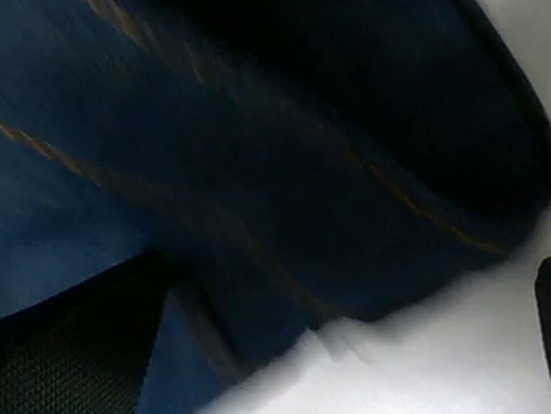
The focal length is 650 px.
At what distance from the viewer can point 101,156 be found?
0.449 ft

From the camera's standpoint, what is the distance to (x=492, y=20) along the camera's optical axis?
0.347 ft

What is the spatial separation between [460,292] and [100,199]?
83 mm

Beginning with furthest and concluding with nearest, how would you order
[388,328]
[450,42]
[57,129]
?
[388,328] → [57,129] → [450,42]

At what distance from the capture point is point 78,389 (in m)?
0.117

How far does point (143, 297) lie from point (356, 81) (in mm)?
66

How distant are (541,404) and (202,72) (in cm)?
12.5

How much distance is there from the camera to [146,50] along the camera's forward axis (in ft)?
0.394

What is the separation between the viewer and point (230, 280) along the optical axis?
0.155 metres

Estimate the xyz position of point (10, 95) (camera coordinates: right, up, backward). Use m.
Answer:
(-0.049, 0.021, -0.131)

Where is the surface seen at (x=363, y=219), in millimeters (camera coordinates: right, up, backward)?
(19, -3, -136)

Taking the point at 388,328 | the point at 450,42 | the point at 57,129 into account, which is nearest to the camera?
the point at 450,42

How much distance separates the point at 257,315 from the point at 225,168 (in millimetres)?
44

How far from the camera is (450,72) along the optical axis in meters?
0.113

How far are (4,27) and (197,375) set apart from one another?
0.099 meters

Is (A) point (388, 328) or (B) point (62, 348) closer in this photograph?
(B) point (62, 348)

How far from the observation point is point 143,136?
13.3cm

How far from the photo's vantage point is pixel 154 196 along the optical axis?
14.2cm

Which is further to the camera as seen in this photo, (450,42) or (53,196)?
(53,196)

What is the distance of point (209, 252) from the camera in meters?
0.151

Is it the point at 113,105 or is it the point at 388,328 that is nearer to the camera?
the point at 113,105

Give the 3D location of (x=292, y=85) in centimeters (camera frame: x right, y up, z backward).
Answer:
(0.3, 2.3, -12.2)
